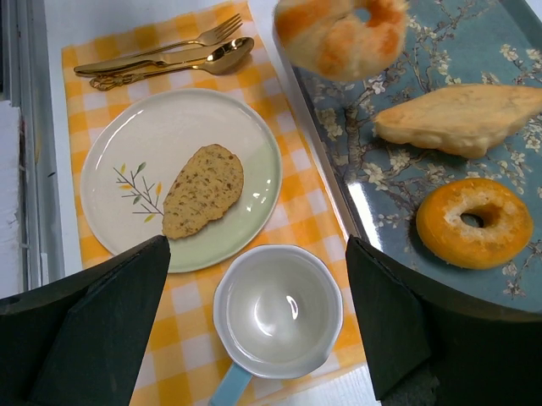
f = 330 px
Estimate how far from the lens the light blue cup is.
around 25.2 cm
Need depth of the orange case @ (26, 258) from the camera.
not found
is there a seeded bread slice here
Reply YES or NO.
YES
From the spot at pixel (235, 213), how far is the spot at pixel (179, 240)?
around 6.0 cm
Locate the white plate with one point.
(128, 161)
